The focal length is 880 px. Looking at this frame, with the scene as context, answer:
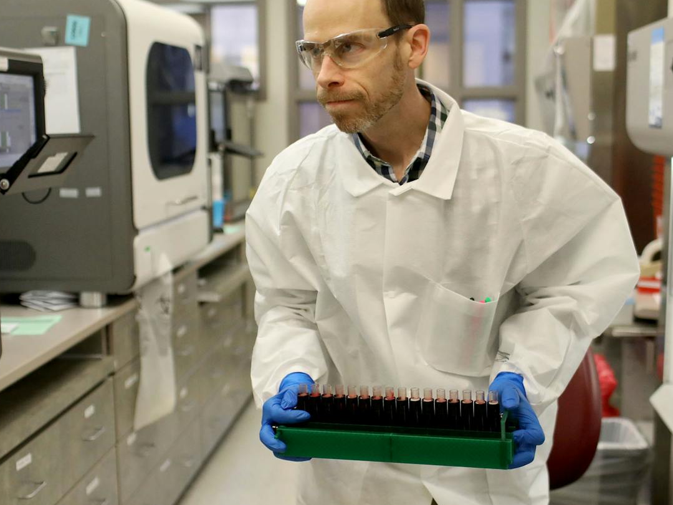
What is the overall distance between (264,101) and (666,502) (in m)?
3.50

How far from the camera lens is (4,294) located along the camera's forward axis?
2.52 meters

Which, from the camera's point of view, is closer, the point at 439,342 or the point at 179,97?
the point at 439,342

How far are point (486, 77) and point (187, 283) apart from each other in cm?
270

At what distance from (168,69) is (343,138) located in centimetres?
137

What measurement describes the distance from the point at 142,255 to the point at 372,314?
3.91 feet

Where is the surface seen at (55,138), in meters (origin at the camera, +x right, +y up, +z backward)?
(-0.57, 0.23, -1.81)

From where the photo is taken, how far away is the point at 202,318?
326 centimetres

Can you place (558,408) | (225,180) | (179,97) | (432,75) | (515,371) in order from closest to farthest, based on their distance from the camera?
(515,371) < (558,408) < (179,97) < (225,180) < (432,75)

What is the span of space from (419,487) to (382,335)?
0.26 metres

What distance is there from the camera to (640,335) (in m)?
2.45

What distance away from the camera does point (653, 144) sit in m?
1.84

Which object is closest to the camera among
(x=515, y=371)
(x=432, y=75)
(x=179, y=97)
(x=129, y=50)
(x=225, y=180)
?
(x=515, y=371)

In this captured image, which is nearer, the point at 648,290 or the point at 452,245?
the point at 452,245

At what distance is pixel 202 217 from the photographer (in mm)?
3151

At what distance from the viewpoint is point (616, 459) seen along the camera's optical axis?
2.20m

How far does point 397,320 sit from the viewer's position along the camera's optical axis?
1.45 m

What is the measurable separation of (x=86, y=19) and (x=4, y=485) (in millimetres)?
1222

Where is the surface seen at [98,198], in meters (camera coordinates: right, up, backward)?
(-0.65, 0.15, -2.42)

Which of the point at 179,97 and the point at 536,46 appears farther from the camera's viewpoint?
the point at 536,46

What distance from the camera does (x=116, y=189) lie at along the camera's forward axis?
243 centimetres

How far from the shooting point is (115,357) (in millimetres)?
2389

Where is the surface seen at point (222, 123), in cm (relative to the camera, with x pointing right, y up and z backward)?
(-53, 59, -409)
